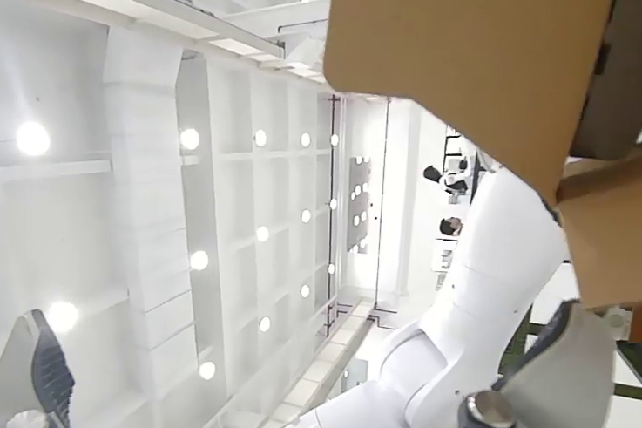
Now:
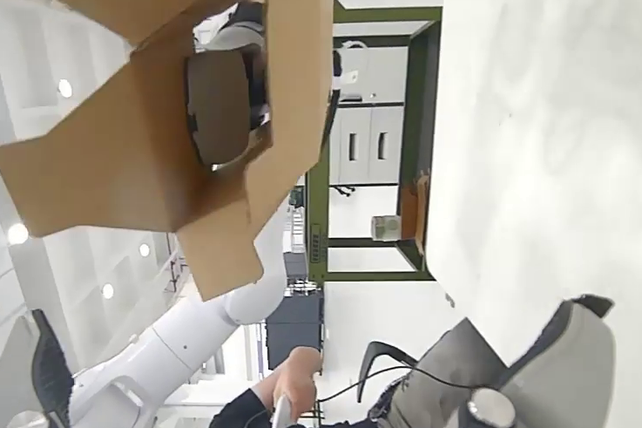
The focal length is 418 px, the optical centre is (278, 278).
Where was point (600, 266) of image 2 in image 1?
out of view
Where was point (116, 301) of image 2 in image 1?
[271, 335]
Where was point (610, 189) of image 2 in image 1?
out of view
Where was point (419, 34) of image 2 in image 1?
out of view
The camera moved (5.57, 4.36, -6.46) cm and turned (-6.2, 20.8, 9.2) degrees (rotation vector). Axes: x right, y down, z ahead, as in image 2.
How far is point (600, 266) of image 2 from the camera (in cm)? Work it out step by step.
Match in image 1: out of view, so can't triangulate
Depth ≈ 29.6 cm
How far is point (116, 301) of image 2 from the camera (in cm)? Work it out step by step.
Match in image 1: (271, 335)
Lens distortion: small
Without the rotation = (271, 335) rotated by (6.2, -20.8, -9.2) degrees = (119, 305)
Disparity in y = 305 − 301 = 4 px, too small to triangulate
Depth ≈ 564.4 cm
